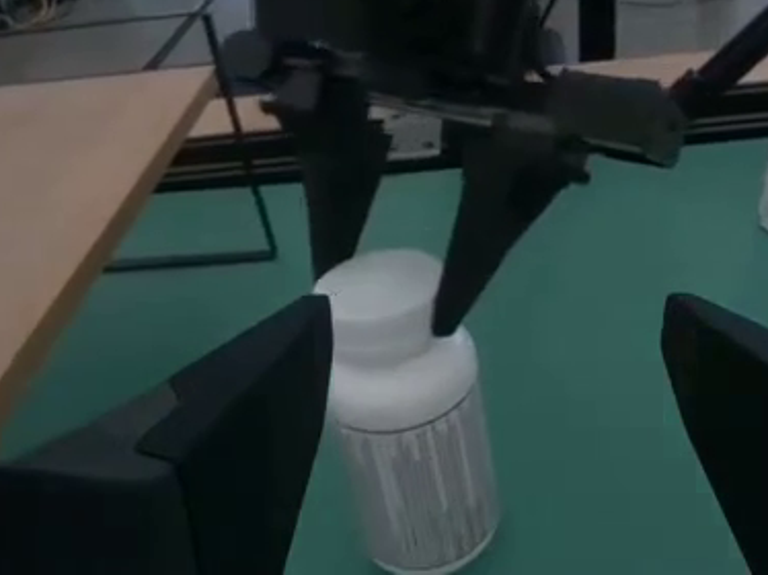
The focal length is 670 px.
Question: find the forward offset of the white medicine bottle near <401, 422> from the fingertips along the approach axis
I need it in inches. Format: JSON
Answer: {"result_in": 4.1}

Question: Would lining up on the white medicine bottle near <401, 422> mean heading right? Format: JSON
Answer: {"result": false}

